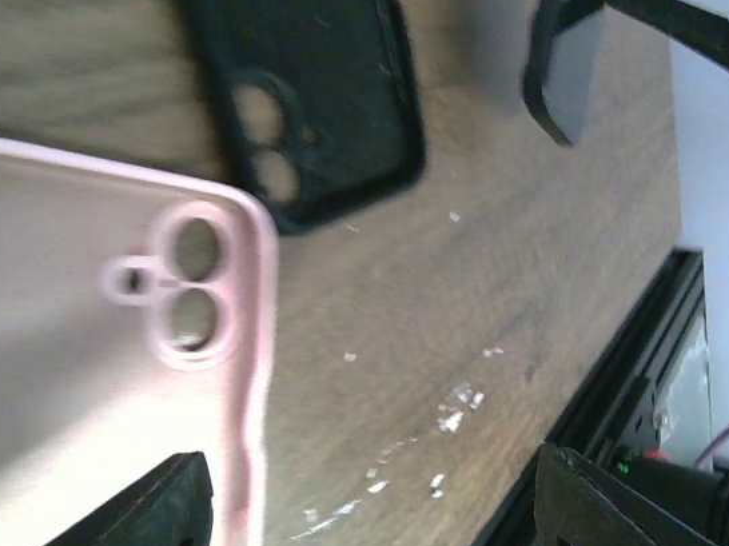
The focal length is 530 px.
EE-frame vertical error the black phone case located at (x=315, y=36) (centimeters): 8 up
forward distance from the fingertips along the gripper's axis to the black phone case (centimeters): 10
